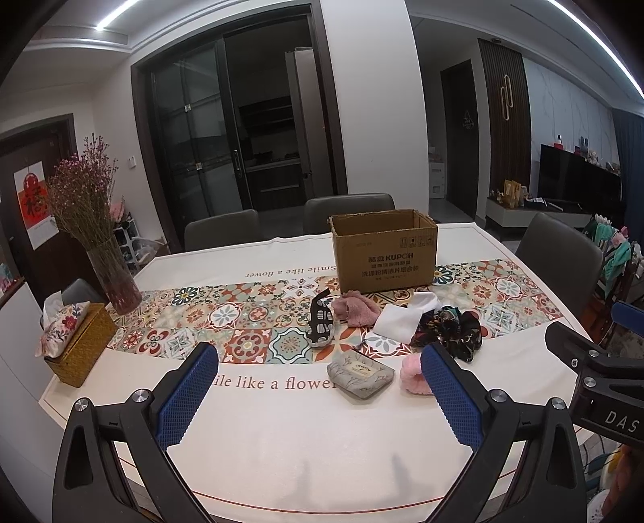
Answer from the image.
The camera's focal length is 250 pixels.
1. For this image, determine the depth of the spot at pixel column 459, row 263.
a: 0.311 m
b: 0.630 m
b
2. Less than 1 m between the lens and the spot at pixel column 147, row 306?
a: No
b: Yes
b
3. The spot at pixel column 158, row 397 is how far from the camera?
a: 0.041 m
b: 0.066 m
b
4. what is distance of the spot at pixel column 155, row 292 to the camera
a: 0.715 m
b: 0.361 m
a
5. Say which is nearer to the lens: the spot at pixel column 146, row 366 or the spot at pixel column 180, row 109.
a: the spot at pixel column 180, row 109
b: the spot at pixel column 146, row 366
b
